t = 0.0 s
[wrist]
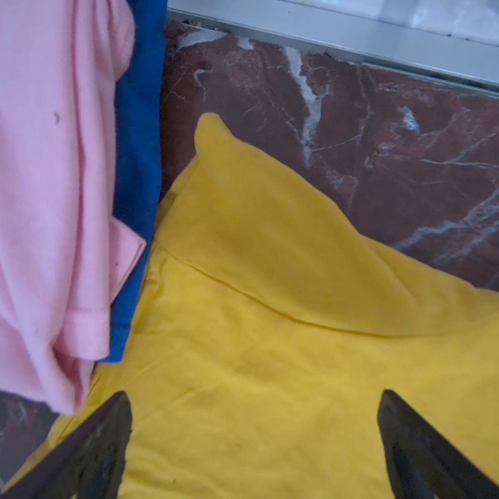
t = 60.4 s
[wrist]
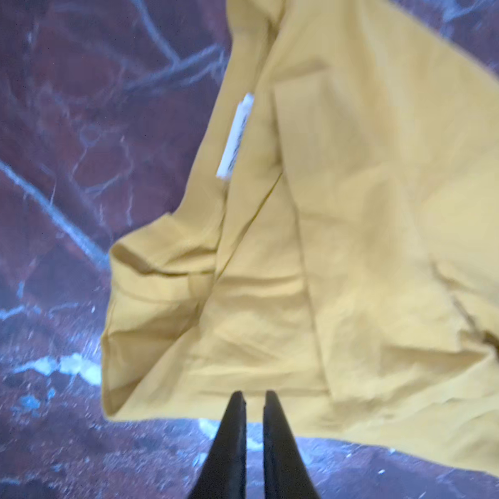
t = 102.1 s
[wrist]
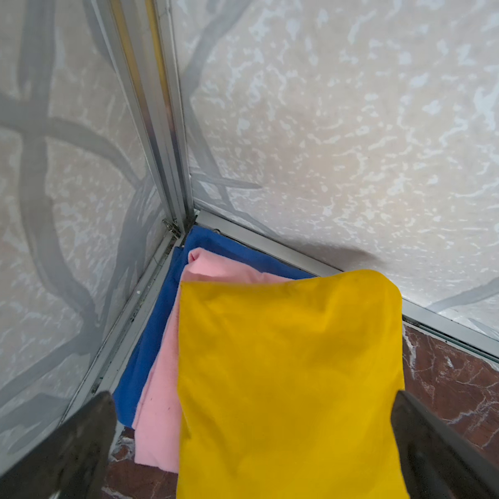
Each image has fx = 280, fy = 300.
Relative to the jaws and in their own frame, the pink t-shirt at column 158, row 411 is 87 mm to the left, 159 mm down and 112 mm forward.
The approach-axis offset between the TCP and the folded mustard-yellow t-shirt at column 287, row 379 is 126 mm.
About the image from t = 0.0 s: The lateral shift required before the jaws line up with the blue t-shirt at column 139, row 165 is 58 mm to the left.
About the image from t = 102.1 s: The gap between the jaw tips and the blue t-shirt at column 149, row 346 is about 224 mm.
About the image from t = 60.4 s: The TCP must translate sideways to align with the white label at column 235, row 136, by 8 mm to the left.
